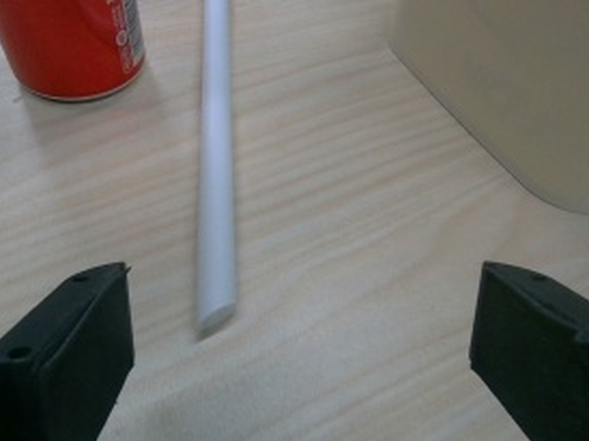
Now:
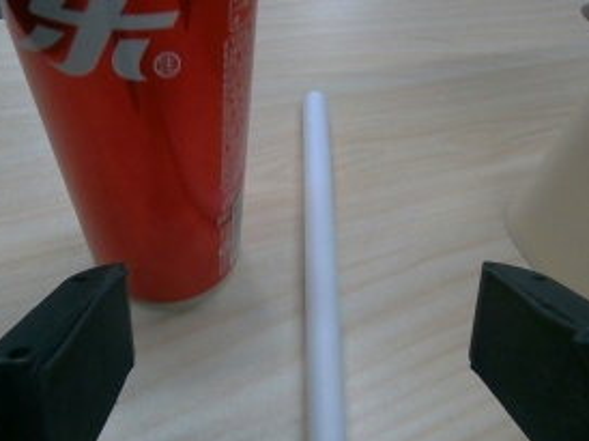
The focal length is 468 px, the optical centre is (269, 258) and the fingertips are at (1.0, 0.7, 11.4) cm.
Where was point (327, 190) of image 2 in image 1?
[224, 14]
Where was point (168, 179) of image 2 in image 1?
out of view
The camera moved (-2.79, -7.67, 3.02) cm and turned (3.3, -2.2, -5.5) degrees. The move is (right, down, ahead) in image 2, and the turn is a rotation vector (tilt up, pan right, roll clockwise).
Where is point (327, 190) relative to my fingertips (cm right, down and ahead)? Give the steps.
Same point in image 1: (224, 14)
Lens distortion: small
Without the rotation = (224, 14) rotated by (-3.3, 2.2, 5.5) degrees = (265, 46)
Shift in y = 46 - 190 = -144 px
Pixels from centre = 46 - 258 = -212 px
Depth = (focal length × move down - pixels from centre × move ahead) / shift = (468 × (-7.67) - (-212) × 3.02) / (-144) = (-3589.56 - (-640.24)) / (-144) = -2949.32 / (-144) = 20.5 cm
Right of the camera = (x - centre x) × depth / focal length = (327 - 269) × 20.5 / 468 = 2.5 cm
Down from the camera = (y - centre y) × depth / focal length = (190 - 258) × 20.5 / 468 = -3.0 cm
Offset = (right, down, depth) - fingertips = (2.5, -3.0, 20.5) - (1.0, 0.7, 11.4) = (1.5, -3.7, 9.1) cm
If I closed now, would that point be between the fingertips? no
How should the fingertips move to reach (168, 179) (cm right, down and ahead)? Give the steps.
Same point in image 1: out of view, so can't triangulate
Depth ≈ 12.4 cm
Right of the camera = (x - centre x) × depth / focal length = (168 - 269) × 12.4 / 468 = -2.7 cm
Down from the camera = (y - centre y) × depth / focal length = (179 - 258) × 12.4 / 468 = -2.1 cm
Offset = (right, down, depth) - fingertips = (-2.7, -2.1, 12.4) - (1.0, 0.7, 11.4) = (-3.7, -2.8, 1.0) cm
If I closed now, would that point be between the fingertips? no
